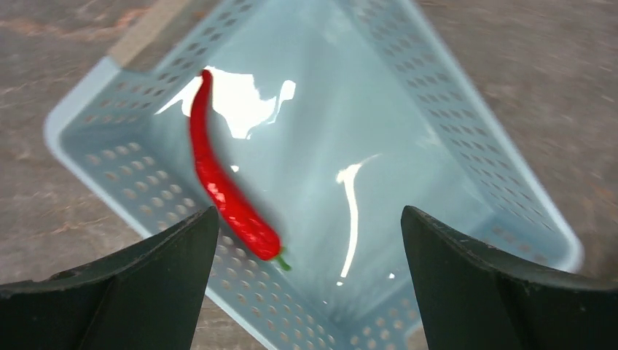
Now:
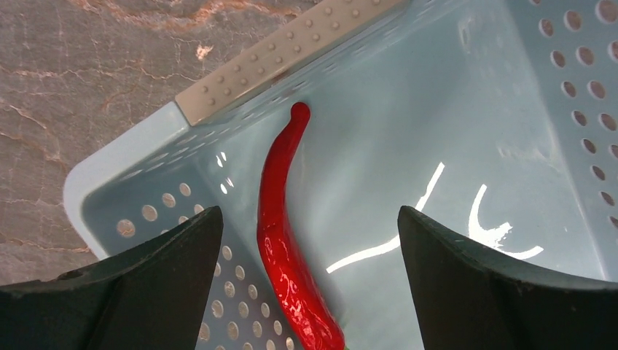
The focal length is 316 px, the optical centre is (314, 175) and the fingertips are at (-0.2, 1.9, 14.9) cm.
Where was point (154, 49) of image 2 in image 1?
[91, 54]
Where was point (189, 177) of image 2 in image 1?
[136, 140]
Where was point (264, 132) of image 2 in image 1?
[185, 99]
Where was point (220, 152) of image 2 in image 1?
[157, 121]
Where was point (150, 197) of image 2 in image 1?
[108, 145]
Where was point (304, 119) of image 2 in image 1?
[210, 80]
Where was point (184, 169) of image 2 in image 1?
[131, 135]
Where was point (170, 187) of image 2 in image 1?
[122, 142]
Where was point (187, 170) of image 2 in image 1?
[134, 136]
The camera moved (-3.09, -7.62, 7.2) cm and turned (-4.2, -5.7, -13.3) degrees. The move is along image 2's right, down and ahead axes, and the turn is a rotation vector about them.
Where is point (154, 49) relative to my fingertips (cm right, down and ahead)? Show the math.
Same point in image 1: (91, 54)
Lens distortion: small
Without the rotation = (91, 54) rotated by (4.2, 5.7, 13.3) degrees = (163, -9)
Shift in y = -9 - 49 = -58 px
Pixels from centre = -9 - 175 = -184 px
Depth = (focal length * move down - pixels from centre * move ahead) / shift = (316 * (-7.62) - (-184) * 7.2) / (-58) = (-2407.92 - (-1324.8)) / (-58) = -1083.12 / (-58) = 18.7 cm
Right of the camera = (x - centre x) * depth / focal length = (154 - 314) * 18.7 / 316 = -9.5 cm
Down from the camera = (y - centre y) * depth / focal length = (49 - 175) * 18.7 / 316 = -7.5 cm
Offset = (right, down, depth) - fingertips = (-9.5, -7.5, 18.7) - (-0.2, 1.9, 14.9) = (-9.3, -9.4, 3.8) cm
Is that point where the fingertips would close? no
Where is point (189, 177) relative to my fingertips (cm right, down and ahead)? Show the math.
Same point in image 1: (136, 140)
Lens distortion: small
Without the rotation = (136, 140) rotated by (4.2, 5.7, 13.3) degrees = (188, 83)
Shift in y = 83 - 177 = -94 px
Pixels from centre = 83 - 175 = -92 px
Depth = (focal length * move down - pixels from centre * move ahead) / shift = (316 * (-7.62) - (-92) * 7.2) / (-94) = (-2407.92 - (-662.4)) / (-94) = -1745.52 / (-94) = 18.6 cm
Right of the camera = (x - centre x) * depth / focal length = (189 - 314) * 18.6 / 316 = -7.4 cm
Down from the camera = (y - centre y) * depth / focal length = (177 - 175) * 18.6 / 316 = 0.1 cm
Offset = (right, down, depth) - fingertips = (-7.4, 0.1, 18.6) - (-0.2, 1.9, 14.9) = (-7.2, -1.8, 3.7) cm
Is that point where the fingertips would close? no
